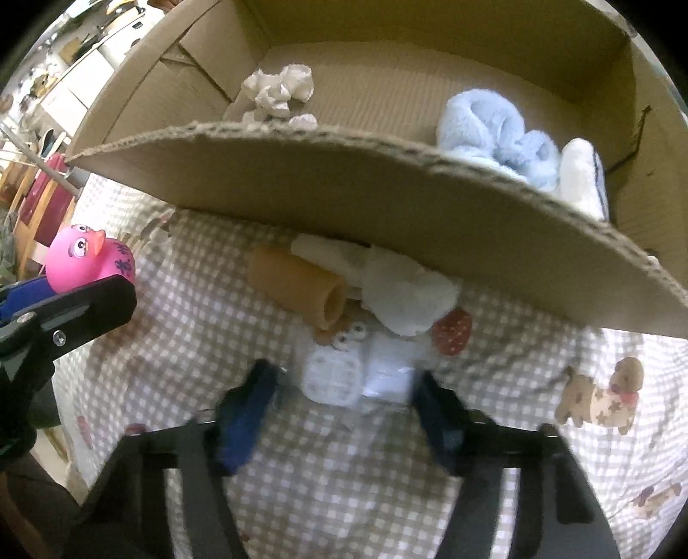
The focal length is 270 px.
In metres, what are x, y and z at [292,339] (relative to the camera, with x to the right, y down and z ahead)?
(-0.022, 0.018, 0.114)

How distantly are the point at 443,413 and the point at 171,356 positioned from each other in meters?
0.127

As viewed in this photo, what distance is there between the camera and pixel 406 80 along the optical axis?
128 millimetres

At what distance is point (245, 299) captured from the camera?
12.2cm

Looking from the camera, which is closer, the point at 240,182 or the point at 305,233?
the point at 240,182

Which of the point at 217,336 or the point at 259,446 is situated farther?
the point at 217,336

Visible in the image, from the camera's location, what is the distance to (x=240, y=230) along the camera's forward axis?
0.132 metres

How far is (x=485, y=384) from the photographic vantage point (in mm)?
99

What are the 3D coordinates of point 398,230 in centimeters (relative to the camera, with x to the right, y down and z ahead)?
(1.5, -1.9, 7.0)

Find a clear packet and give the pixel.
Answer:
(357,379)

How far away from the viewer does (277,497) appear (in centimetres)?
8.4

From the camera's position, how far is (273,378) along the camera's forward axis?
10.2cm

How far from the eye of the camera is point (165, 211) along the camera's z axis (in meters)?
0.145

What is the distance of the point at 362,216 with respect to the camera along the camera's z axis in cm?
6.8

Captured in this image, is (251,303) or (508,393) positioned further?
(251,303)

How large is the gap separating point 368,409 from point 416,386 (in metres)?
0.021

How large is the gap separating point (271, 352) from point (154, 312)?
0.251ft

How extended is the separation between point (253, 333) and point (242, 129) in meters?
0.097
